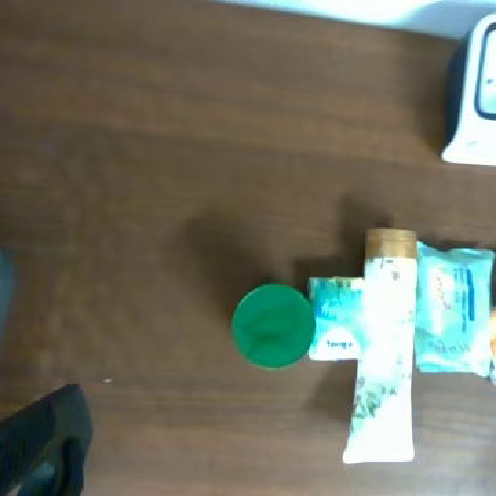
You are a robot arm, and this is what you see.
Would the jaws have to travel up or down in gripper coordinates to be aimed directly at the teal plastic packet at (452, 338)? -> down
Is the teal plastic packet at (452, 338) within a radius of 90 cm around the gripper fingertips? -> yes
